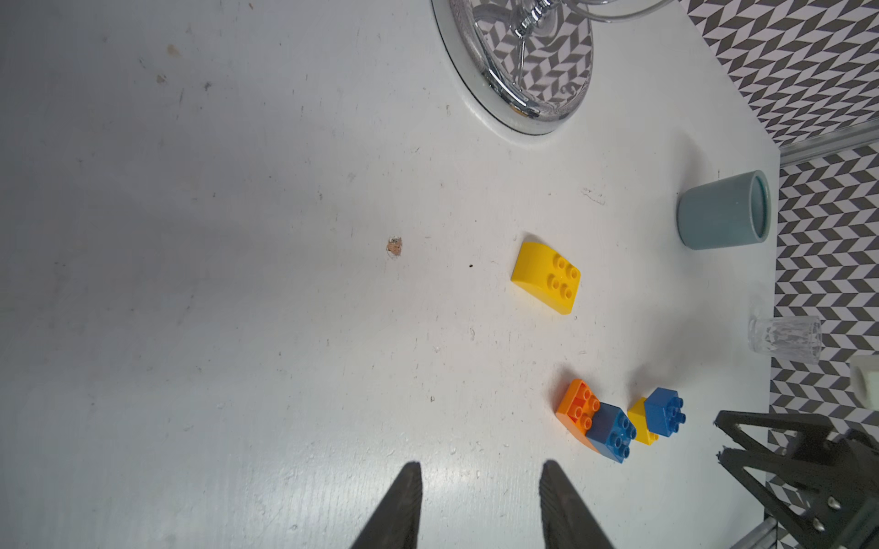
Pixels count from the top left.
Query: Confirm or deny: the mounted blue brick near x=664, y=405 is wider than 8 cm. Write 1 for yes and 0 for no.
Result: 0
Query: Find the distance between the mounted blue brick near x=664, y=405 and the grey-blue cup near x=724, y=210. No need to be exact.
Result: 22 cm.
Query: Please report the distance between the lens and the yellow brick near x=545, y=275. No need to be exact.
Result: 24 cm.
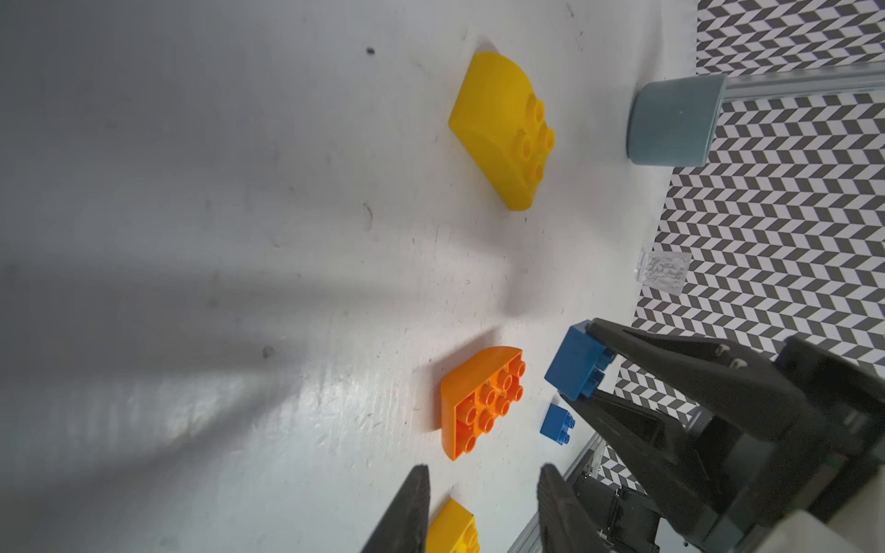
Query: Please report the distance between the lens and the mounted blue brick near x=576, y=371. No need to be exact.
Result: 16 cm.
